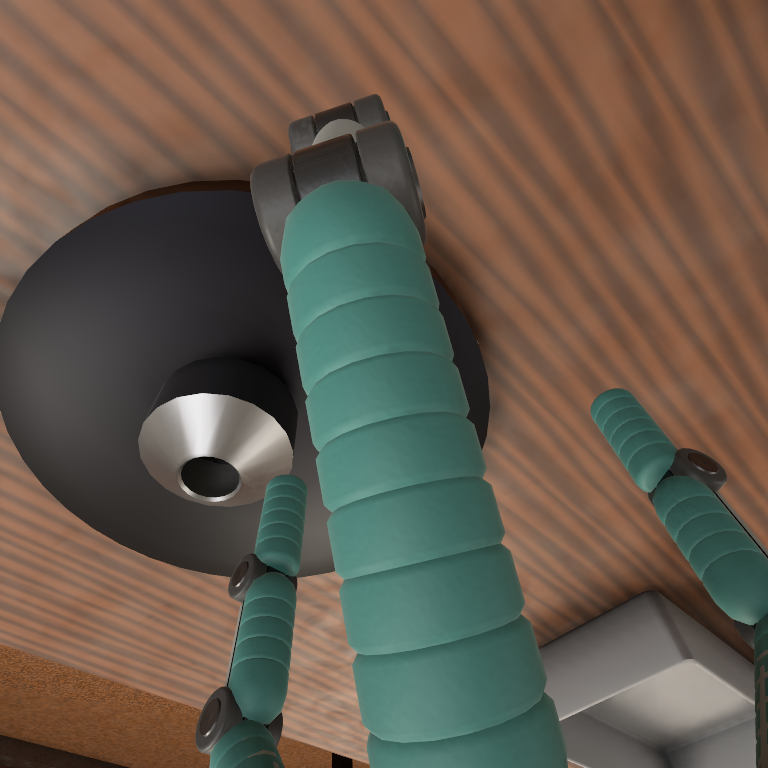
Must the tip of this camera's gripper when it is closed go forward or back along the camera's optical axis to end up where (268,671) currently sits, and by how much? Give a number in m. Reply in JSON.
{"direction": "back", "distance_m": 0.037}

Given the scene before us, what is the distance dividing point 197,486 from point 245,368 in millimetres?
68

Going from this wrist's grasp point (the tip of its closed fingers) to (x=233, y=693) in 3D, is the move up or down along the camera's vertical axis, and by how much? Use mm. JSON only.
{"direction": "down", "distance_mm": 85}

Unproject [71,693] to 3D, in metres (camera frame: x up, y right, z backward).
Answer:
(-1.133, -1.144, -1.903)

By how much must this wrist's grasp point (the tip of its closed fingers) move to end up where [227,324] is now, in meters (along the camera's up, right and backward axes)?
(0.022, -0.084, -0.062)

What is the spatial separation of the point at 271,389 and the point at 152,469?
65mm

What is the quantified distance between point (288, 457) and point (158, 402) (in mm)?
62

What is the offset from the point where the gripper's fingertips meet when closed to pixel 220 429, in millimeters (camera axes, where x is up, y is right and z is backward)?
(-24, -82, -47)

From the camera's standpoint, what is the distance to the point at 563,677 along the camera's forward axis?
0.430m

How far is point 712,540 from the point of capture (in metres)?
0.131

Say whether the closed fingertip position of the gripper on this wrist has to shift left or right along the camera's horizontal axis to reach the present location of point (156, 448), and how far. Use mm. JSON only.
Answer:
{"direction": "left", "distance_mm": 112}

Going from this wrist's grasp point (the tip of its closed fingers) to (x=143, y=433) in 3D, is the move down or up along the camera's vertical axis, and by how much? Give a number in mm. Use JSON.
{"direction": "down", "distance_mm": 27}

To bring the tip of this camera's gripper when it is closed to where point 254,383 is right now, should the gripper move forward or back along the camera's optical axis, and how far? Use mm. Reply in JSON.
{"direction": "forward", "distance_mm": 63}

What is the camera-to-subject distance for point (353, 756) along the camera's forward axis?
22.46 inches

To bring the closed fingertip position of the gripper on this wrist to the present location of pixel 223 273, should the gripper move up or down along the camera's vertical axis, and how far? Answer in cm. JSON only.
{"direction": "up", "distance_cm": 4.3}

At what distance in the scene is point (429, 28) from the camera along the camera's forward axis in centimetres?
20.2

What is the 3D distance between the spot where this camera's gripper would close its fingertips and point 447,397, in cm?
12.9

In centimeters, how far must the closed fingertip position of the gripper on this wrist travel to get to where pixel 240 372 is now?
10.2

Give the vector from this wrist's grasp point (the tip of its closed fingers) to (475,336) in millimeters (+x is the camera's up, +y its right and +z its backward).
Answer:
(21, 37, -106)

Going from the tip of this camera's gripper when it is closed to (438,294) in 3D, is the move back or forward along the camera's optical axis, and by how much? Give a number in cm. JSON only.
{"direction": "forward", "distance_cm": 7.0}
